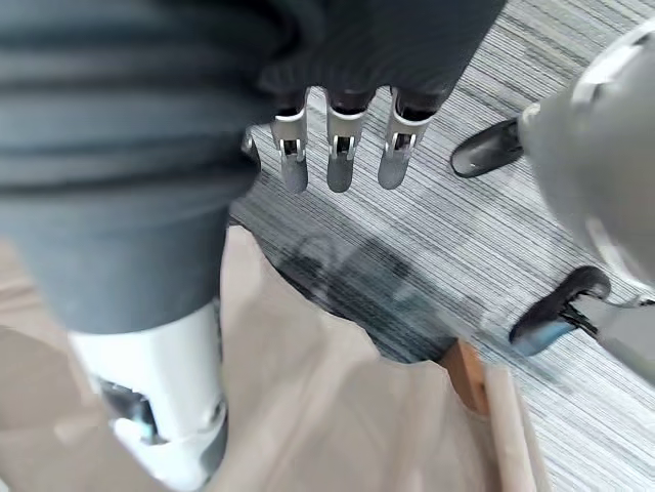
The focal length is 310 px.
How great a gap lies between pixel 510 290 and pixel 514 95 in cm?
32.6

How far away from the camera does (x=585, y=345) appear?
1.775 ft

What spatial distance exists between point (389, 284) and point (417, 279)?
52 mm

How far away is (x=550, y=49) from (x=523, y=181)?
0.202 m

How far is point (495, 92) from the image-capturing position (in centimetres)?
50.2

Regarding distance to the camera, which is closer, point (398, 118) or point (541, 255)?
point (398, 118)

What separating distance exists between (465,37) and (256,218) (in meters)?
0.592

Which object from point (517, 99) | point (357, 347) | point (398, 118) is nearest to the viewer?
point (398, 118)

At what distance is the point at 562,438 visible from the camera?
0.571m

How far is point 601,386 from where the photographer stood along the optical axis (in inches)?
21.46

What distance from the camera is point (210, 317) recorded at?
6.2 cm

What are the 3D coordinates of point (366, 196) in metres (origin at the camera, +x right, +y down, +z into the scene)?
(0.089, -0.115, 0.574)

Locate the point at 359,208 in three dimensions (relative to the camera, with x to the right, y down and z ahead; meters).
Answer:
(0.076, -0.093, 0.580)

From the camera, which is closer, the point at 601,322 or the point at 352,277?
the point at 601,322

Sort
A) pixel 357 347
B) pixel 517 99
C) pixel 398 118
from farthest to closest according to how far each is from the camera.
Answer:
1. pixel 517 99
2. pixel 357 347
3. pixel 398 118

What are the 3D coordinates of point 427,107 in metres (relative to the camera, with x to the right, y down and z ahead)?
(0.037, -0.051, 0.105)

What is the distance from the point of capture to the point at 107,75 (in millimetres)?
36

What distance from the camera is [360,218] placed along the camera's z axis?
0.583 m

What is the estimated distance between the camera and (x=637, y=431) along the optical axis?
1.768 ft

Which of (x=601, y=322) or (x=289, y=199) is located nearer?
(x=601, y=322)

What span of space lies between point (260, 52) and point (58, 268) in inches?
1.76

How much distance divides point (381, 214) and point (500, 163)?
205mm

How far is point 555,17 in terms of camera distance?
464 mm
